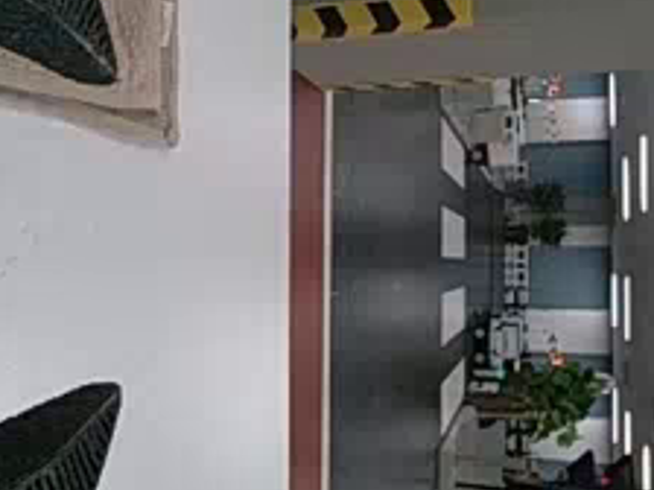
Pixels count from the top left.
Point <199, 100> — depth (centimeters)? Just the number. 42.5
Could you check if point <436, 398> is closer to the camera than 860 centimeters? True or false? true
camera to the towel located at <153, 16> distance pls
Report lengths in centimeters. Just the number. 36.6
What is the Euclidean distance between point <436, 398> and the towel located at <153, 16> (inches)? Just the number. 242.9
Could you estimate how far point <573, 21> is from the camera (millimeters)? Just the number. 2110
